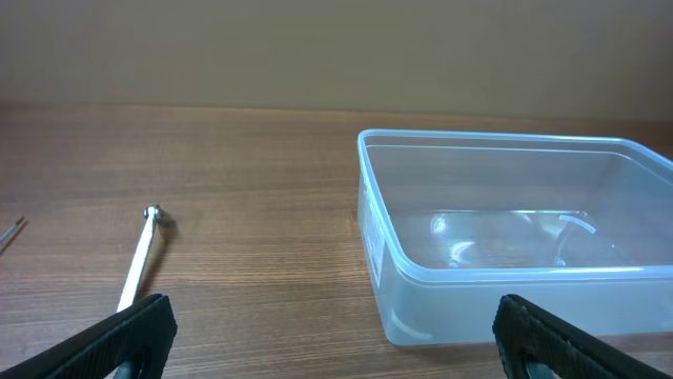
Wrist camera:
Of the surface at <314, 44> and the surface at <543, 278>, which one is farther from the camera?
the surface at <314, 44>
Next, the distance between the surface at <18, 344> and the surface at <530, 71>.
74.8 centimetres
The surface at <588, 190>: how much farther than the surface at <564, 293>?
17.9 centimetres
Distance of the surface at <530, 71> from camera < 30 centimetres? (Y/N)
N
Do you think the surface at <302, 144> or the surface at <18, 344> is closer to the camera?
the surface at <18, 344>
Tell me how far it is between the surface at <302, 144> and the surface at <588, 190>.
36.6 centimetres
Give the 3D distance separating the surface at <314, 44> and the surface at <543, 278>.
47.3 centimetres
